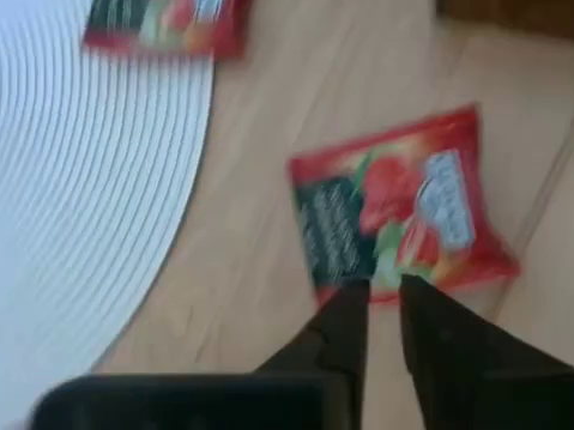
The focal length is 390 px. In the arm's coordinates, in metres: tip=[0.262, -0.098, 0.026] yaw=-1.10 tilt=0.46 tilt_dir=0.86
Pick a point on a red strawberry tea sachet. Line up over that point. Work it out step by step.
Red strawberry tea sachet: at (390, 200)
Spot straight below the gripper: (388, 277)
Error right in the image ≈ 0.002 m
Error up in the image ≈ 0.027 m
Image right, in the arm's axes = (cos(yaw), sin(yaw)) = (cos(-1.10), sin(-1.10)) = (0.454, -0.891)
Image up, in the arm's axes = (-sin(yaw), cos(yaw)) = (0.891, 0.454)
Move = error right · image right + error up · image up = 0.002 · (0.454, -0.891) + 0.027 · (0.891, 0.454) = (0.025, 0.010) m
New position = tip + move = (0.262, -0.098) + (0.025, 0.010) = (0.287, -0.088) m
Distance to move = √(0.025² + 0.010²) = 0.027 m
Lined up before the move (within 0.02 m)? 0.027 ≥ 0.02, so no
